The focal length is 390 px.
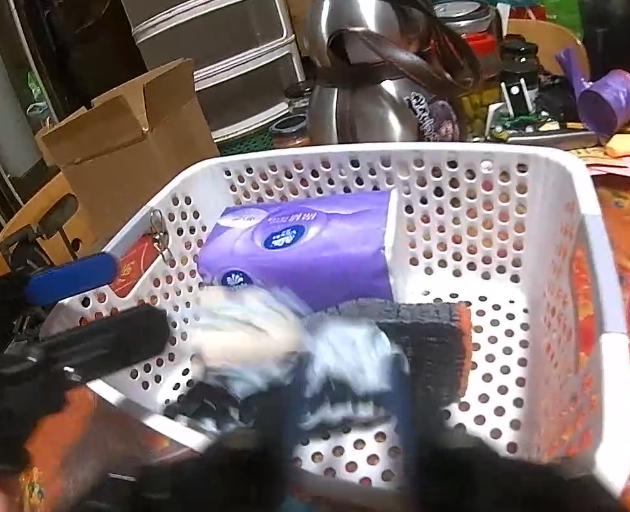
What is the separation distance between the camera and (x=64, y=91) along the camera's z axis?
30.04 inches

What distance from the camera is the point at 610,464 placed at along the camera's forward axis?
0.236ft

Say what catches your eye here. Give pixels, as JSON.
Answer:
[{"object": "blurred toy", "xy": [244, 329]}]

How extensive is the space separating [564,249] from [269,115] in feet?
1.51

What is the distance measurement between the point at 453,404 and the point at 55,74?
1060 millimetres

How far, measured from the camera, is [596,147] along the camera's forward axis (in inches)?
13.94

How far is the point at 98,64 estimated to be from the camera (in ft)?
3.12

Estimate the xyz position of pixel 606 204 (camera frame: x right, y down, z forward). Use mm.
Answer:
(298, -56, 310)

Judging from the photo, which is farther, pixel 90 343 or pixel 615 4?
pixel 615 4

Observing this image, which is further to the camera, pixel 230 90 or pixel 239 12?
pixel 230 90

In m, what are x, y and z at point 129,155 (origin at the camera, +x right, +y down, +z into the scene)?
(-0.226, -0.122, 0.416)

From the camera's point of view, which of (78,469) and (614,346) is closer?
(614,346)

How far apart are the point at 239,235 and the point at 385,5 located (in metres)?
0.22

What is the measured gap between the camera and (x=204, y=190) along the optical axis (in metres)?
0.32

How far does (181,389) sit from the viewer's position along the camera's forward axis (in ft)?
0.92

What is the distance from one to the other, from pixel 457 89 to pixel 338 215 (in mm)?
143

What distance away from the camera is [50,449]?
0.28 meters

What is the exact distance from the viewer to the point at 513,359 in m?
0.22
